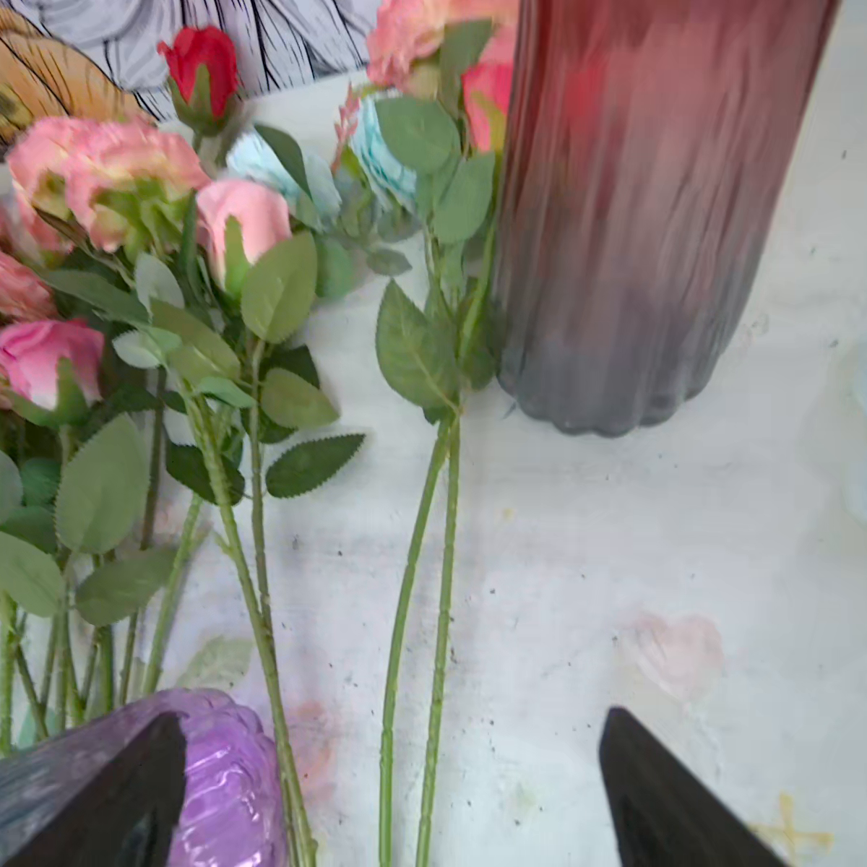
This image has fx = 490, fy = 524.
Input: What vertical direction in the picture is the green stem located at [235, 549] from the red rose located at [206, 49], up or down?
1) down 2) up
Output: 1
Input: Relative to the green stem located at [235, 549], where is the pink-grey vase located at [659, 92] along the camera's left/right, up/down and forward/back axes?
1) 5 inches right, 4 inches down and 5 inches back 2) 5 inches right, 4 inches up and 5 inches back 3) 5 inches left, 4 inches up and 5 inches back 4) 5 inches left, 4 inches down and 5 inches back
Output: 2
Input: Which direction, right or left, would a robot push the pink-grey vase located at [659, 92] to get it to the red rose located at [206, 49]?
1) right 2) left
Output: 2
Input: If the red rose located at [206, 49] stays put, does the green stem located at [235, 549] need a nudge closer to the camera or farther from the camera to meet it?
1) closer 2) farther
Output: 2
